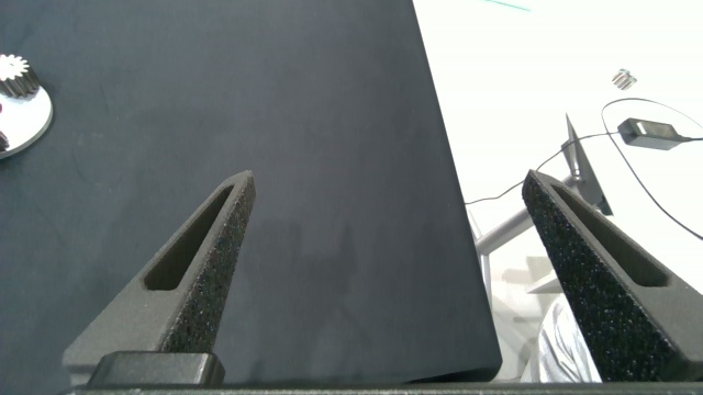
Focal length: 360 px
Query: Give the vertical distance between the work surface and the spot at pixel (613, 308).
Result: Around 13.1 inches
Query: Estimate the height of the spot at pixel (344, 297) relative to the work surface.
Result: Around 0.0 inches
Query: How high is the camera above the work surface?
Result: Around 15.8 inches
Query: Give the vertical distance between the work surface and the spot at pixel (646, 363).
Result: Around 13.3 inches
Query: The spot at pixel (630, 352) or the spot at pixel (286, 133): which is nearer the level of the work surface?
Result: The spot at pixel (286, 133)
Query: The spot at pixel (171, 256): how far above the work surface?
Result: Around 12.1 inches
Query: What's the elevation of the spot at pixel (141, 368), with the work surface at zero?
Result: Around 12.9 inches
